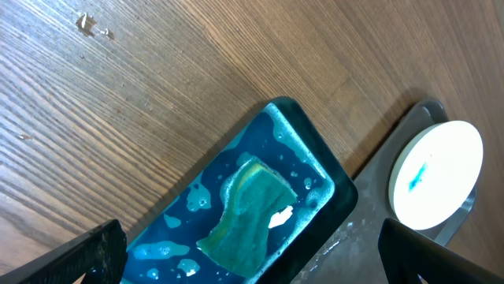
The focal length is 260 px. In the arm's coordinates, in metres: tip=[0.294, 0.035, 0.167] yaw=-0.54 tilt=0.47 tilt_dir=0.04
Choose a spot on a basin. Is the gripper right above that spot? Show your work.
Basin: at (291, 125)
Where the gripper would land: (182, 141)
Offset right in the image ≈ 0.125 m
Offset up in the image ≈ 0.011 m
Image right, in the arm's axes = (cos(yaw), sin(yaw)) = (cos(-0.54), sin(-0.54)) = (0.858, -0.514)
Image up, in the arm's axes = (-sin(yaw), cos(yaw)) = (0.514, 0.858)
Move = offset right × image right + offset up × image up = 0.125 × (0.858, -0.514) + 0.011 × (0.514, 0.858) = (0.113, -0.055) m
Goal = tip + move = (0.294, 0.035) + (0.113, -0.055) = (0.407, -0.020) m
Distance to move = √(0.113² + (-0.055)²) = 0.126 m
Lined up (within 0.02 m)? 0.126 ≥ 0.02, so no
